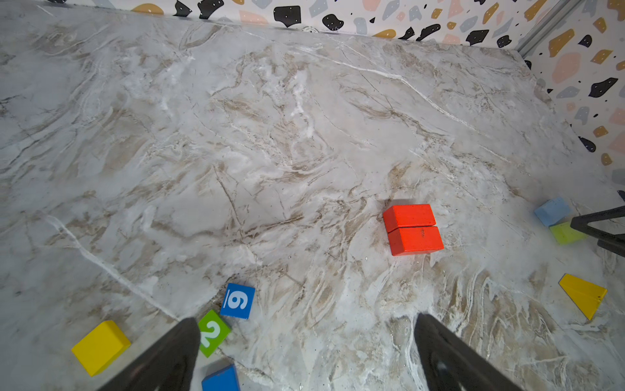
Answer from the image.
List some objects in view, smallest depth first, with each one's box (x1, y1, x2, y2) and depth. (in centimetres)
1. yellow block: [72, 321, 131, 377], 20.3 cm
2. blue block: [220, 283, 255, 319], 23.5 cm
3. red block: [388, 226, 444, 256], 28.4 cm
4. red block: [383, 204, 436, 233], 29.5 cm
5. blue block: [535, 197, 571, 227], 37.6 cm

